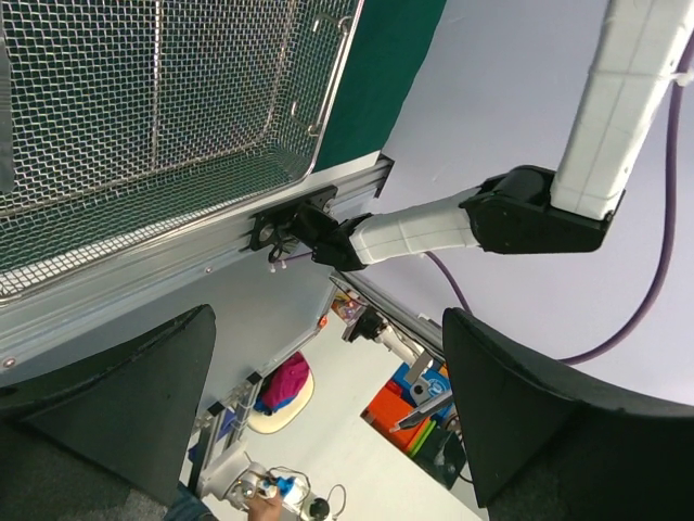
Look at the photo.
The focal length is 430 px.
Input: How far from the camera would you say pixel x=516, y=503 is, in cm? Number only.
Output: 8.6
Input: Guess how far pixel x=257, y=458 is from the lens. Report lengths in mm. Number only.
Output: 2437
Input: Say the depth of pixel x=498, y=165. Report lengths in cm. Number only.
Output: 79.4
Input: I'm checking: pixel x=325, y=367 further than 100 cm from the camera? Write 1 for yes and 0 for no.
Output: 1
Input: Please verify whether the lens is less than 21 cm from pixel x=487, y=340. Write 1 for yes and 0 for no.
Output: 1
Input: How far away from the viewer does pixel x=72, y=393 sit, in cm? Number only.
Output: 7.4
